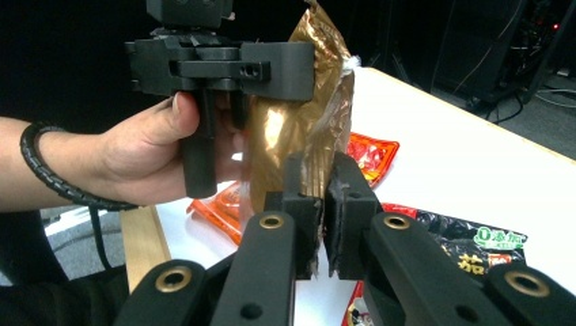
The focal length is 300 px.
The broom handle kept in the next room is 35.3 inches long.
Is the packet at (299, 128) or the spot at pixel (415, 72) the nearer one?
The packet at (299, 128)
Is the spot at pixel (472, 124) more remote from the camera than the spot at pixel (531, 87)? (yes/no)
No
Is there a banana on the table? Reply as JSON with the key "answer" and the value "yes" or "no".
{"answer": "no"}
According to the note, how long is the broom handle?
The broom handle is 35.3 inches long.
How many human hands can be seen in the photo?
Just one
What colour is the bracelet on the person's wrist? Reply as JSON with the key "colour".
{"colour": "black"}
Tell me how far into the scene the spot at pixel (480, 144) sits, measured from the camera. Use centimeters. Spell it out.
Forty-three centimetres
